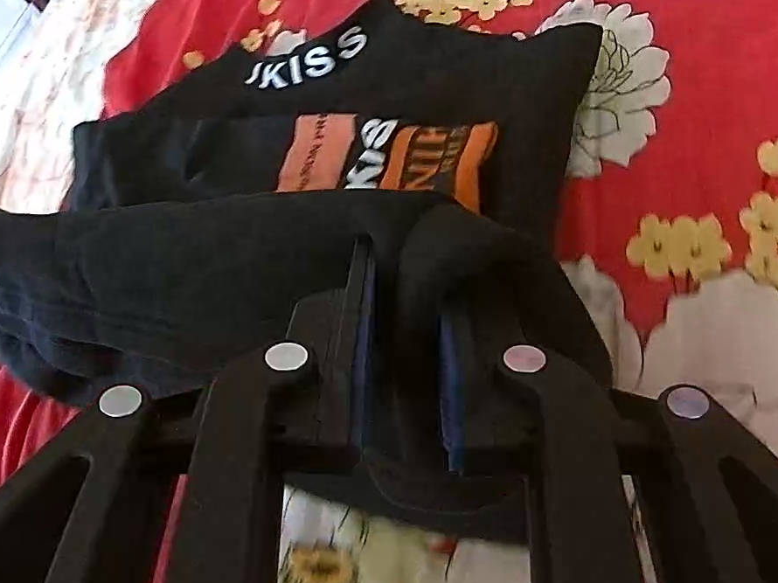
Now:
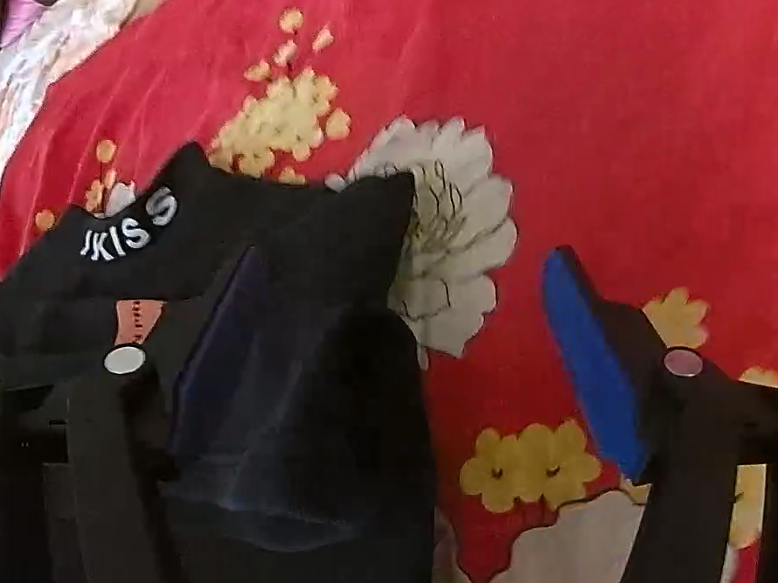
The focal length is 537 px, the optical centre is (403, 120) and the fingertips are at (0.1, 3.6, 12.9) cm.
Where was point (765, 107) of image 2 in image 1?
out of view
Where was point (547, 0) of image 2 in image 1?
out of view
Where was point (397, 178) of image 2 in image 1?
[590, 30]
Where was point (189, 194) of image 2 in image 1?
[381, 32]
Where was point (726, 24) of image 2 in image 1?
out of view
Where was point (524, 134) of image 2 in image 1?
[677, 23]
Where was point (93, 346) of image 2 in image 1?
[264, 160]
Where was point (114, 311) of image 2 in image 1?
[292, 125]
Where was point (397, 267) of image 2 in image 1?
[582, 97]
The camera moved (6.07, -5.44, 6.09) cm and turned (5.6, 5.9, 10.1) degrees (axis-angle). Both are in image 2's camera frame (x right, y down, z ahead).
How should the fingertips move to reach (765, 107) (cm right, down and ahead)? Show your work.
Same point in image 1: out of view, so can't triangulate
Estimated depth ~ 16.3 cm
Right of the camera ~ 13.2 cm
Down from the camera ~ -0.5 cm
Offset = (right, down, depth) - fingertips = (13.2, -0.5, 16.3) - (0.1, 3.6, 12.9) = (13.1, -4.1, 3.4) cm
Is that point where the fingertips would close? no
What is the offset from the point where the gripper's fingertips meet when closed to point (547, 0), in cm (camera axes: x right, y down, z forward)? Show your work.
Same point in image 1: out of view, so can't triangulate
Estimated depth ~ 24.4 cm
Right of the camera ~ 6.8 cm
Down from the camera ~ -5.7 cm
Offset = (right, down, depth) - fingertips = (6.8, -5.7, 24.4) - (0.1, 3.6, 12.9) = (6.7, -9.3, 11.5) cm
Is that point where the fingertips would close? no
